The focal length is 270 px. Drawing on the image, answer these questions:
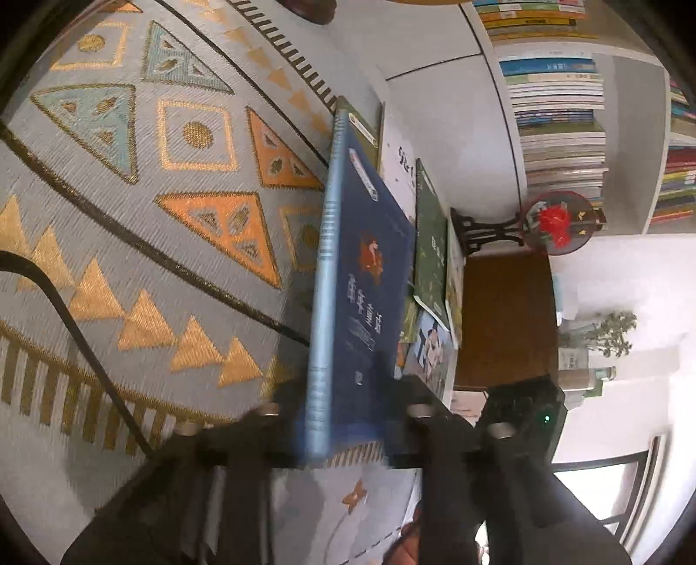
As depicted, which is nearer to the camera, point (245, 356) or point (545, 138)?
point (245, 356)

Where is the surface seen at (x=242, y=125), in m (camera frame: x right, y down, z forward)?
(-0.060, -0.096, 0.127)

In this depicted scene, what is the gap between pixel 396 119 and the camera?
0.332 m

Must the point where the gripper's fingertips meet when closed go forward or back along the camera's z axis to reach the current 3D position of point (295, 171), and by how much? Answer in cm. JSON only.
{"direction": "forward", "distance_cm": 3.2}

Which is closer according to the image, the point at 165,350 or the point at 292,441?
the point at 292,441

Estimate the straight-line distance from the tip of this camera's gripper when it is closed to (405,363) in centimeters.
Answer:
17.1

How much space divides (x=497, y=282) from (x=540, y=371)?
25.6 cm

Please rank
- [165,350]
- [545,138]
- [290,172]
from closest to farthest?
1. [165,350]
2. [290,172]
3. [545,138]

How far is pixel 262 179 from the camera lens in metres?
0.141

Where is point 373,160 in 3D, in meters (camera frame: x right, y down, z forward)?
(0.028, -0.128, 0.242)

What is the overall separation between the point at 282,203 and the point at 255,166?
29 mm

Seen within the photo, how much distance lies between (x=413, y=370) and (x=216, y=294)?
0.785ft

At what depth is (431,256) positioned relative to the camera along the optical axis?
33.9 centimetres

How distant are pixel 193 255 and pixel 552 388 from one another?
0.264 m

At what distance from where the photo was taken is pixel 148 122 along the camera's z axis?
0.264 feet

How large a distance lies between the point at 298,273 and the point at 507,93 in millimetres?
440

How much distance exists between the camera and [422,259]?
30.6cm

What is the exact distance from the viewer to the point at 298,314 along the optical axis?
16.0 cm

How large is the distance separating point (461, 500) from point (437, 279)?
1.104 ft

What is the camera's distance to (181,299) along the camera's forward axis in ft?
0.331

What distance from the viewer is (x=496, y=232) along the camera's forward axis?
1.798 ft

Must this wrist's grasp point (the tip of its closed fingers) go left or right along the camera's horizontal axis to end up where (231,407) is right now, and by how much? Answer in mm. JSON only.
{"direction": "left", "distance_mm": 57}

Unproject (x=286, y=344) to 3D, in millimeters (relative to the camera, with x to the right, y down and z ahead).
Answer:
(-34, 32, 150)

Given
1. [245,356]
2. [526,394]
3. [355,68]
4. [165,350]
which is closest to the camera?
[165,350]

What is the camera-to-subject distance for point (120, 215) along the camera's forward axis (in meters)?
0.076

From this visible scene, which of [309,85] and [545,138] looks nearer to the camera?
[309,85]

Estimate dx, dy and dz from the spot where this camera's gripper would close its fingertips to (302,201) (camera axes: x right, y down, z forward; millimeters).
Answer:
(-27, -93, 38)
